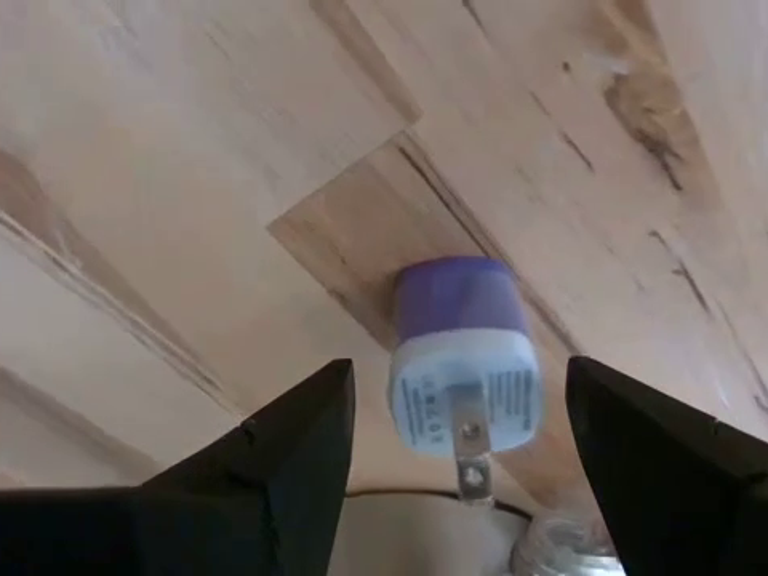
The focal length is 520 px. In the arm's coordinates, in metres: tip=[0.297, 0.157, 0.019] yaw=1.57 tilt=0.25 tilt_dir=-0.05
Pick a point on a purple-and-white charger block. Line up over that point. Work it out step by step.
Purple-and-white charger block: pixel (456, 360)
Where the gripper would land: (470, 375)
Gap right in the image: about -0.003 m
Gap up in the image: about 0.003 m
Image right, in the arm's axes = (cos(yaw), sin(yaw)) = (cos(1.57), sin(1.57)) = (0.001, 1.000)
Image up, in the arm's axes = (-sin(yaw), cos(yaw)) = (-1.000, 0.001)
Move = gap right * image right + gap up * image up = -0.003 * (0.001, 1.000) + 0.003 * (-1.000, 0.001) = (-0.003, -0.003) m
Target = tip + move = (0.297, 0.157) + (-0.003, -0.003) = (0.294, 0.154) m
Length of the move = sqrt((-0.003)^2 + (-0.003)^2) = 0.004 m
Lined up before moving (within 0.02 m)? 0.004 < 0.02, so yes
